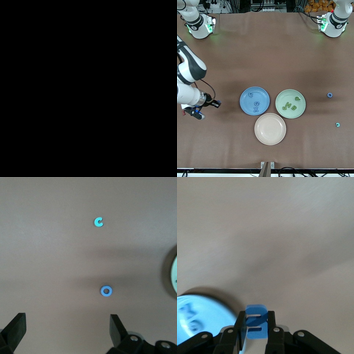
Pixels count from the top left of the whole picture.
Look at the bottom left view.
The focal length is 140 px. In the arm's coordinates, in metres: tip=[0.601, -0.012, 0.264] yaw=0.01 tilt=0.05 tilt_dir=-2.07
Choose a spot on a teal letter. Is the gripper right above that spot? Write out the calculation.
Teal letter: pixel (97, 221)
Where the gripper would land: (75, 276)
Error right in the picture ≈ 0.063 m
Error up in the picture ≈ 0.155 m
Picture right, in the arm's axes = (cos(yaw), sin(yaw)) = (cos(0.01), sin(0.01)) = (1.000, 0.010)
Picture up, in the arm's axes = (-sin(yaw), cos(yaw)) = (-0.010, 1.000)
Move = error right × picture right + error up × picture up = 0.063 × (1.000, 0.010) + 0.155 × (-0.010, 1.000) = (0.061, 0.156) m
Target = tip + move = (0.601, -0.012) + (0.061, 0.156) = (0.662, 0.144) m
Length of the move = √(0.061² + 0.156²) = 0.168 m
Lined up (within 0.02 m)? 0.168 ≥ 0.02, so no
